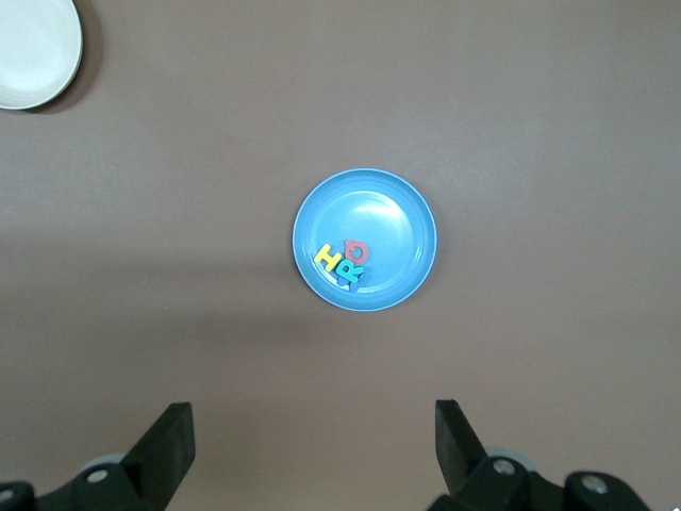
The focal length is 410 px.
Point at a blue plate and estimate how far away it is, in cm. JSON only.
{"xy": [377, 213], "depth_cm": 57.9}
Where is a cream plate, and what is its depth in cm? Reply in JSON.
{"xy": [33, 48], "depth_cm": 57.1}
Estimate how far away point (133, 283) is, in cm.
61.1
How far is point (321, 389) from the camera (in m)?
0.618
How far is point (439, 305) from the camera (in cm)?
59.5
